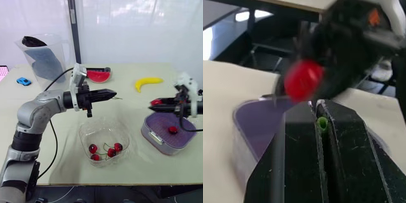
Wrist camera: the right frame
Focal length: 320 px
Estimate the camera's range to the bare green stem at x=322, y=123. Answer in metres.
0.081 m
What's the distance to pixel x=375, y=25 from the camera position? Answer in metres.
0.248 m
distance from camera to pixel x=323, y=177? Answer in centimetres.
6.3 cm
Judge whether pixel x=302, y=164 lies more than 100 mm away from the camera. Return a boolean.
False
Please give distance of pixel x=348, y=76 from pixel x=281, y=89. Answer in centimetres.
7.3 cm
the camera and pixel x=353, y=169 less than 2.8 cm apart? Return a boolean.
False
